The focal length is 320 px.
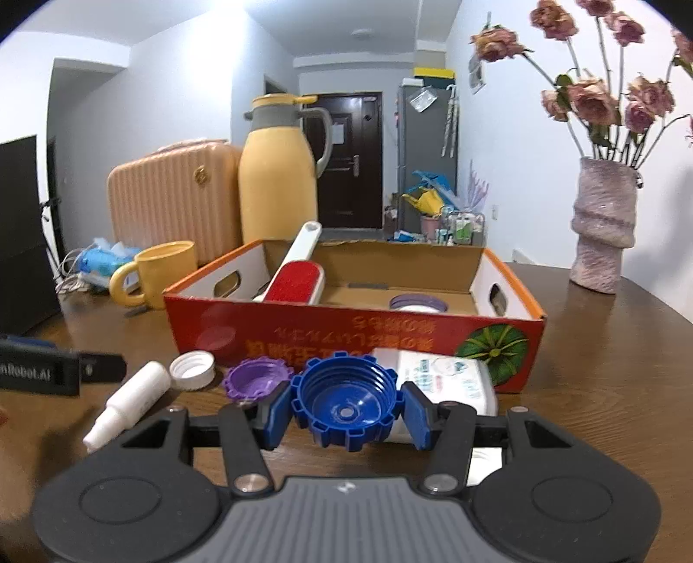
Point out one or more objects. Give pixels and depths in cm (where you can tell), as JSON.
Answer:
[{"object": "red lint brush", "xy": [299, 277], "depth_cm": 35.1}, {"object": "red cardboard box", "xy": [355, 336], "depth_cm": 24.0}, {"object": "worktop", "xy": [607, 390], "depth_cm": 22.8}, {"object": "lilac-rimmed lid", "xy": [418, 303]}, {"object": "blue cap", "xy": [345, 401], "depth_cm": 14.0}, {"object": "white tub", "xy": [446, 386], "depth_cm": 19.2}]

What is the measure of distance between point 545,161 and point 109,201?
1.45 metres

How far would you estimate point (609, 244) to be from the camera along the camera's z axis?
41.5 centimetres

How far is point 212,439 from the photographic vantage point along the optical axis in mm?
87

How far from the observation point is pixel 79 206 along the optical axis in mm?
2769

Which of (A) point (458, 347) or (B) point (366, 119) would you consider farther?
(B) point (366, 119)

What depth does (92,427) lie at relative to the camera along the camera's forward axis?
194 mm

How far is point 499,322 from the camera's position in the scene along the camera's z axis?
0.21 m

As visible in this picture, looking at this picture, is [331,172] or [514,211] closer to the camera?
[514,211]

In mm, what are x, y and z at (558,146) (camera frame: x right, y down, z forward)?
(788, -622, 896)

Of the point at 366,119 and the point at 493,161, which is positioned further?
the point at 366,119

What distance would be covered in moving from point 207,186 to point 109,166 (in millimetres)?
3429

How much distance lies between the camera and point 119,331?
0.35 m

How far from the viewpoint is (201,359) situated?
0.27 metres

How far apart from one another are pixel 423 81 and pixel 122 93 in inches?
123.57

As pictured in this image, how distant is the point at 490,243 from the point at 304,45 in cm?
363.7

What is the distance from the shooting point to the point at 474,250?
0.41 metres

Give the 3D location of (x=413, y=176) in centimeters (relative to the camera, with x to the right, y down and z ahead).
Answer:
(61.0, -127.0, 277.4)
